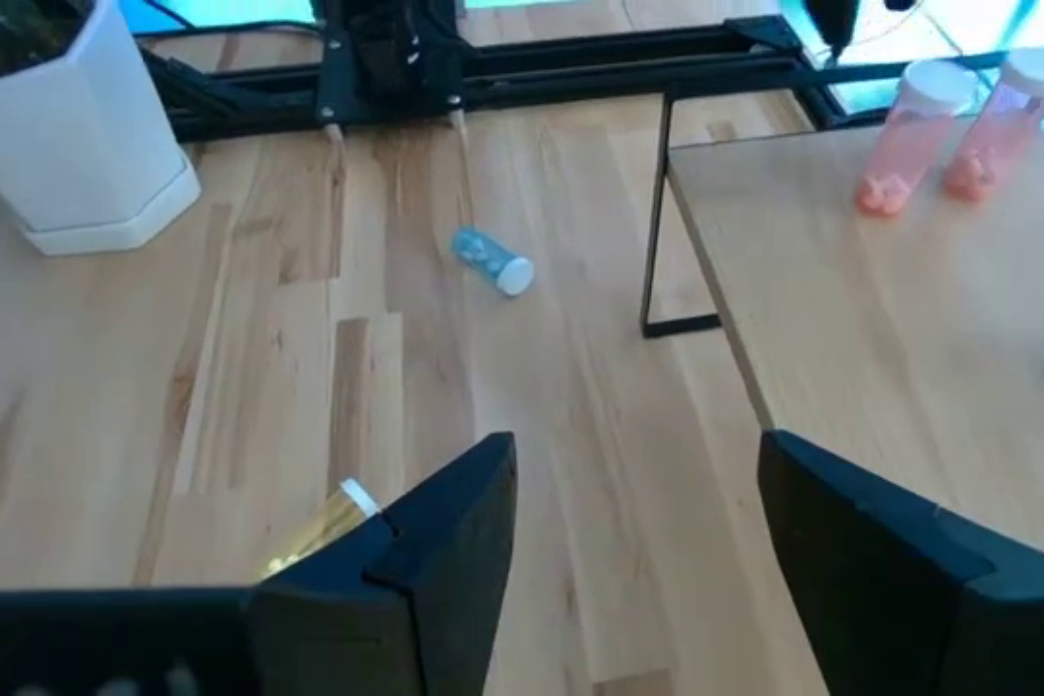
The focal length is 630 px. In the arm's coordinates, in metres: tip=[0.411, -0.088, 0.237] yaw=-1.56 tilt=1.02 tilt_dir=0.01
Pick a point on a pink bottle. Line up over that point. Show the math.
Pink bottle: at (934, 86)
Where the gripper would land: (608, 695)
Offset right in the picture: about 0.126 m
Offset up in the picture: about 0.183 m
Picture right, in the arm's axes = (cos(yaw), sin(yaw)) = (cos(-1.56), sin(-1.56)) = (0.011, -1.000)
Picture up, in the arm's axes = (-sin(yaw), cos(yaw)) = (1.000, 0.011)
Move = offset right * picture right + offset up * picture up = 0.126 * (0.011, -1.000) + 0.183 * (1.000, 0.011) = (0.184, -0.124) m
Goal = tip + move = (0.411, -0.088) + (0.184, -0.124) = (0.595, -0.212) m
Distance to move = sqrt(0.184^2 + (-0.124)^2) = 0.222 m
Lined up before the move (within 0.02 m)? 0.222 >= 0.02, so no
